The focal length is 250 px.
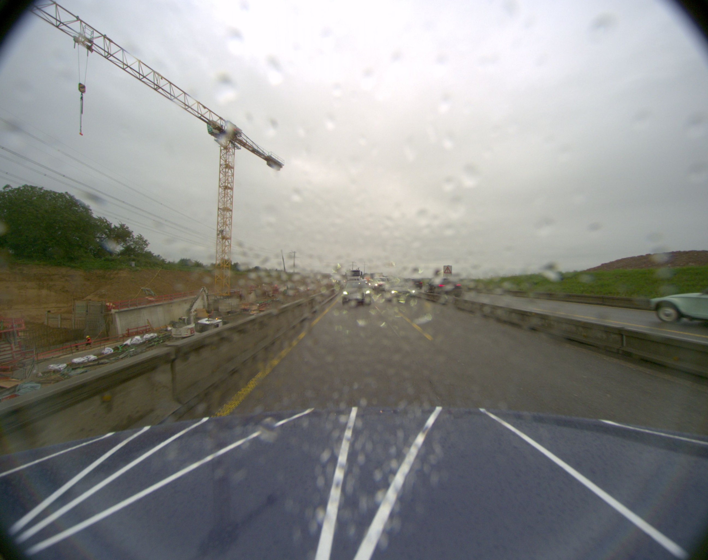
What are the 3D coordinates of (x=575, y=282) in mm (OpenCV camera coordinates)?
(20142, -9, 22700)

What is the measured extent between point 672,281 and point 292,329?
23.7 m

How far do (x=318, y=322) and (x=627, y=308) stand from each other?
14012mm

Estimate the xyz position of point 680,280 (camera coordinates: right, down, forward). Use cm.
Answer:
(2068, -17, 1582)

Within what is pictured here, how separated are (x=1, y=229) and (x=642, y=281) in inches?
3915

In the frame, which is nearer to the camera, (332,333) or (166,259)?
(332,333)

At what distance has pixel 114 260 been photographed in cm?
5031

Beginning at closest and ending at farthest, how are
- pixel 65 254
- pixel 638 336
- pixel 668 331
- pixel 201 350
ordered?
pixel 201 350, pixel 638 336, pixel 668 331, pixel 65 254

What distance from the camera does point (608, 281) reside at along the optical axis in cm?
2008

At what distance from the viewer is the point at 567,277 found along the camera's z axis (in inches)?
980

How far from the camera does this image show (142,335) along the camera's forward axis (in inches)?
1474

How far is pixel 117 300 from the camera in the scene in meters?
38.7

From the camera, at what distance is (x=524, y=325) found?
7455mm

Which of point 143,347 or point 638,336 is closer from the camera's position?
point 638,336

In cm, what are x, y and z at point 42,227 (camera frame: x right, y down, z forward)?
(-5580, -974, 4428)

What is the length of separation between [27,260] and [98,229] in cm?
1220

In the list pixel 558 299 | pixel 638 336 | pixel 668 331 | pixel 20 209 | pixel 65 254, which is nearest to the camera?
pixel 638 336

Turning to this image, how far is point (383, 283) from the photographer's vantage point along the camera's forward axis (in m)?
33.2

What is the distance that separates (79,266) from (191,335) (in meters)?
37.4

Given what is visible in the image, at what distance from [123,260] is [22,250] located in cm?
1460

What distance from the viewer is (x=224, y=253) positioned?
43970 mm

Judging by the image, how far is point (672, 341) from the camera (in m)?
6.04

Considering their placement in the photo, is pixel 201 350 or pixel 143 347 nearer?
pixel 201 350
